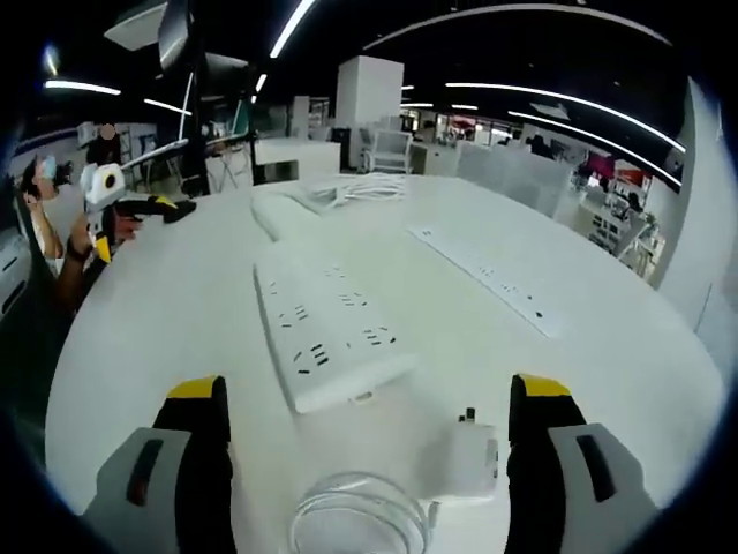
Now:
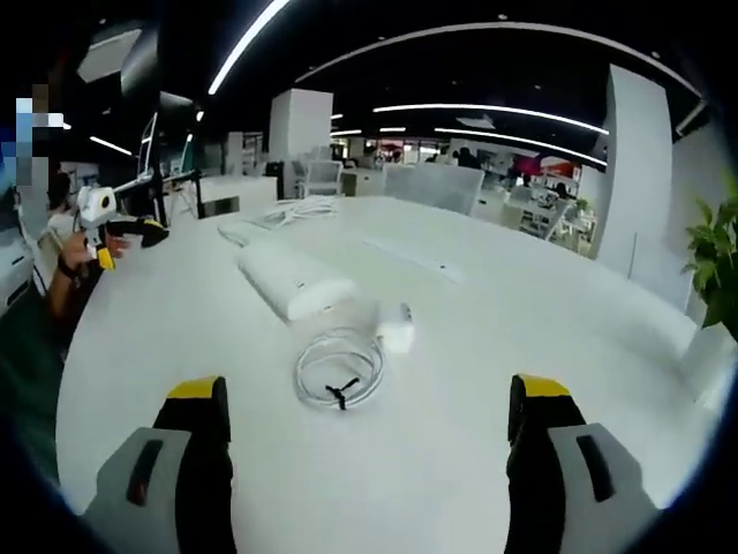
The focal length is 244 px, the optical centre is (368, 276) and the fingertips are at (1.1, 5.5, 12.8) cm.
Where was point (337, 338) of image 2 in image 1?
[359, 497]
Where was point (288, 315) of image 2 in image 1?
[297, 407]
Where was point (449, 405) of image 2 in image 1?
out of view
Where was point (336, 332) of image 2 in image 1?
[361, 483]
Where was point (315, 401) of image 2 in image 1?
out of view
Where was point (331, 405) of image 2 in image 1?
out of view
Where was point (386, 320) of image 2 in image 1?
[454, 485]
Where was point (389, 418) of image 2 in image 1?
out of view
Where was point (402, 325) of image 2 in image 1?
[476, 501]
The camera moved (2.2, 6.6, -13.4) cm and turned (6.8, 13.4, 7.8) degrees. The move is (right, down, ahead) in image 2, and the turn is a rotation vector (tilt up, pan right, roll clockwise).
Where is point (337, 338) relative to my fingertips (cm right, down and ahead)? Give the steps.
In image 1: (359, 497)
Lens distortion: too large to triangulate
Depth by eye ≈ 21.6 cm
Right of the camera ≈ -2.9 cm
Down from the camera ≈ 5.7 cm
Offset = (right, down, depth) − fingertips = (-2.9, 5.7, 21.6) − (1.1, 5.5, 12.8) = (-4.0, 0.2, 8.8) cm
If I closed now, would that point be between the fingertips? no
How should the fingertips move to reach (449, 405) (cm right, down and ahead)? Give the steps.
In image 1: out of view, so can't triangulate
Depth by eye ≈ 16.8 cm
Right of the camera ≈ 6.4 cm
Down from the camera ≈ 10.4 cm
Offset = (right, down, depth) − fingertips = (6.4, 10.4, 16.8) − (1.1, 5.5, 12.8) = (5.3, 4.9, 4.0) cm
If I closed now, would that point be between the fingertips? no
